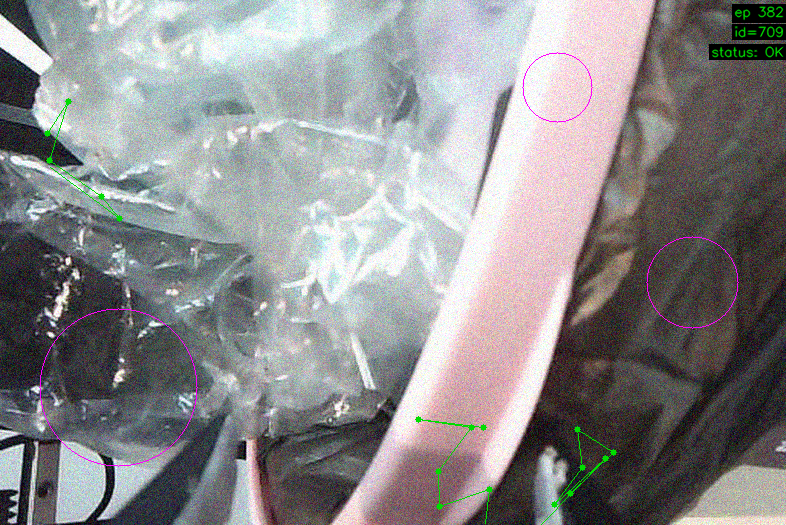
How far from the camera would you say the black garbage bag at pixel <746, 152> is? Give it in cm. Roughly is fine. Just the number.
10

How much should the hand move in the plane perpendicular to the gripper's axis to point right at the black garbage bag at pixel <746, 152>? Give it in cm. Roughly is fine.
right: 5 / up: 3

